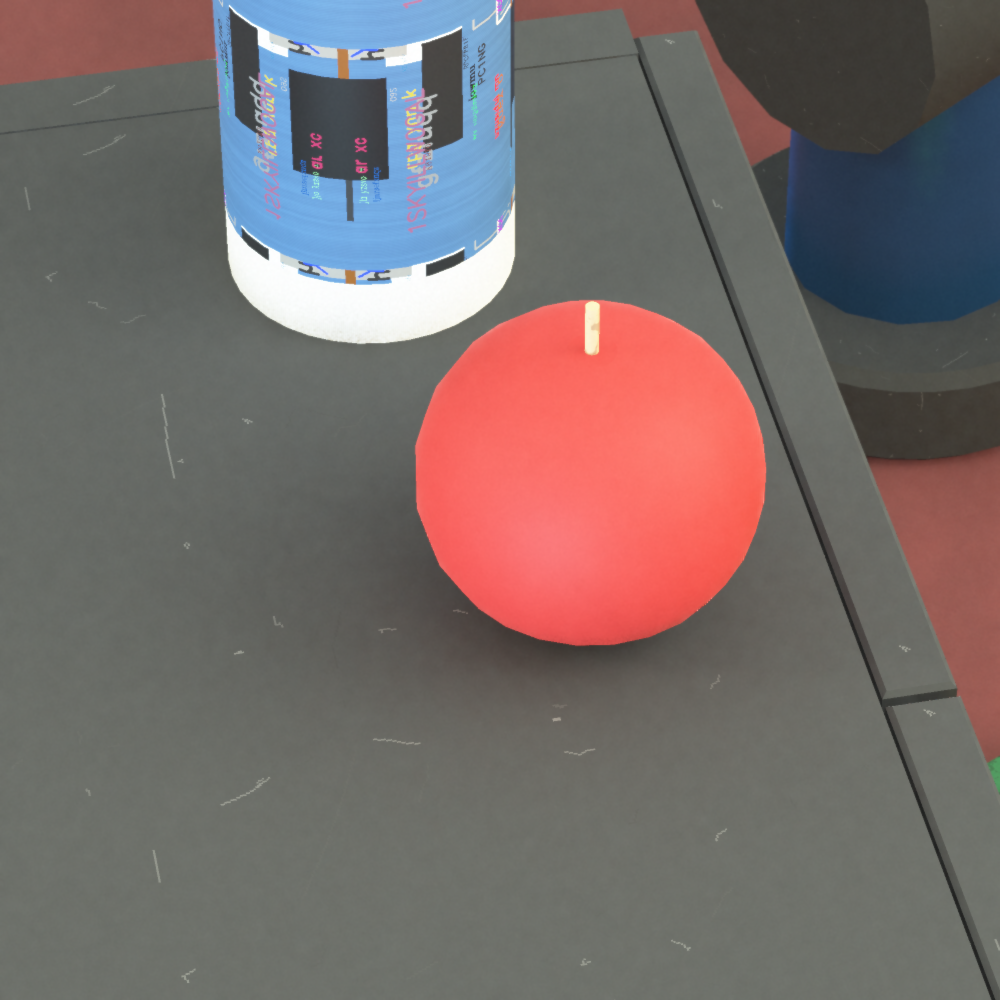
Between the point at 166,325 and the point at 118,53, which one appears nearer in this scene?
the point at 166,325

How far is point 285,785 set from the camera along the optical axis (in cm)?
75.1

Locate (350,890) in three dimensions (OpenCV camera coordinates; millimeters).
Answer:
(-26, 67, 732)

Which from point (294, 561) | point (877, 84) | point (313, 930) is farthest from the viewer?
point (877, 84)

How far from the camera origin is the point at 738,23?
124.1 centimetres

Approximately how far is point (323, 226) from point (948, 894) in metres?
0.186

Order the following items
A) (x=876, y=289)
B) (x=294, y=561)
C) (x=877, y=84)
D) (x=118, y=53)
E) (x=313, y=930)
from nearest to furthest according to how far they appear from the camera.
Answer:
1. (x=313, y=930)
2. (x=294, y=561)
3. (x=877, y=84)
4. (x=876, y=289)
5. (x=118, y=53)

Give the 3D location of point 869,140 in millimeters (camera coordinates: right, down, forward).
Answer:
(106, -103, 1223)

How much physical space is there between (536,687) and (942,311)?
54.7 cm

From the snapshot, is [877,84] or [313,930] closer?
[313,930]

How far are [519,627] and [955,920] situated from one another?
0.095m

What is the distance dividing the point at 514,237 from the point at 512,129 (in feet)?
0.116

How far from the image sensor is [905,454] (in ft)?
4.248

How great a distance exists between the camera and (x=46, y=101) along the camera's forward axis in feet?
2.936

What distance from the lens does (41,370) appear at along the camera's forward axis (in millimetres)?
833

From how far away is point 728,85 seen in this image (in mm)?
1440

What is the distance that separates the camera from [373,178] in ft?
2.658

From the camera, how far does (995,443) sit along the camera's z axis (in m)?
1.299

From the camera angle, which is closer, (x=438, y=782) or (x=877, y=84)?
(x=438, y=782)

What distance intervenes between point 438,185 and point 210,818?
0.463ft

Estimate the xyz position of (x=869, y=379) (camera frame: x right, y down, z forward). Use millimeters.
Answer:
(111, -36, 1279)

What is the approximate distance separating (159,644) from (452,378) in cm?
7.4

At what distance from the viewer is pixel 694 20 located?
4.813ft
